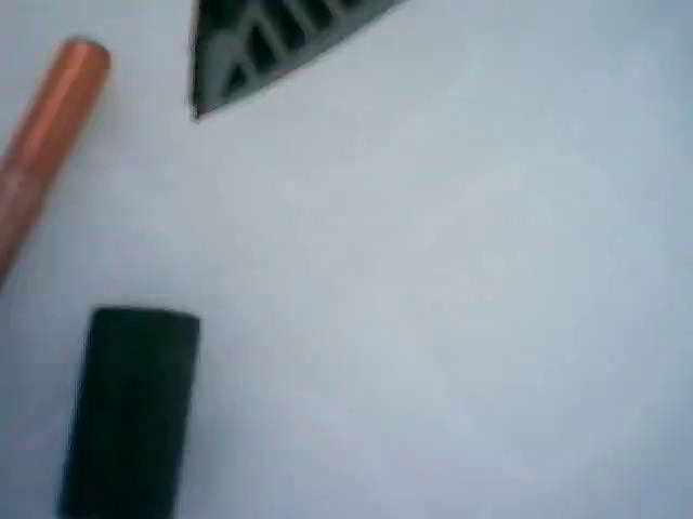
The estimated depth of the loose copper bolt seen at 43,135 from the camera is 18 cm.
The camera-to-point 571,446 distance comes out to 22 cm.
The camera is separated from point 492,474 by 22 cm.
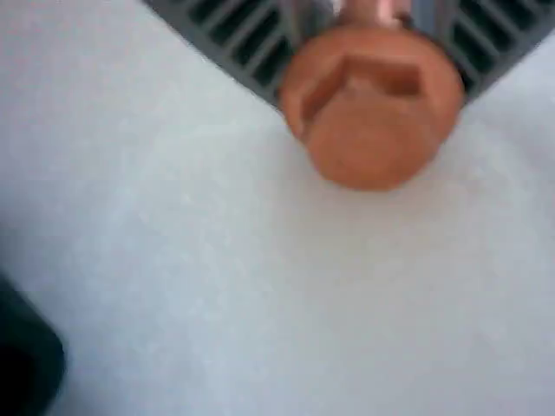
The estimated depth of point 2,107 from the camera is 12 cm.
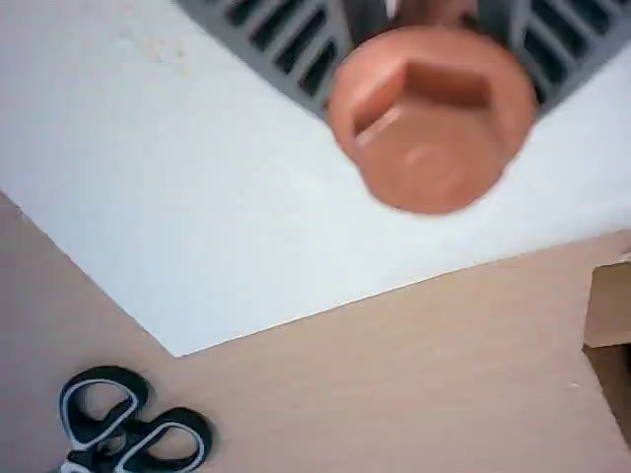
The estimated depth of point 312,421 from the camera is 27 cm.
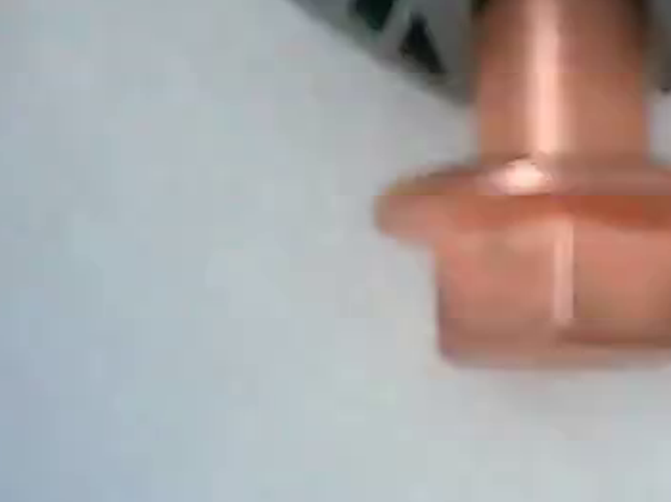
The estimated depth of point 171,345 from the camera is 14 cm.
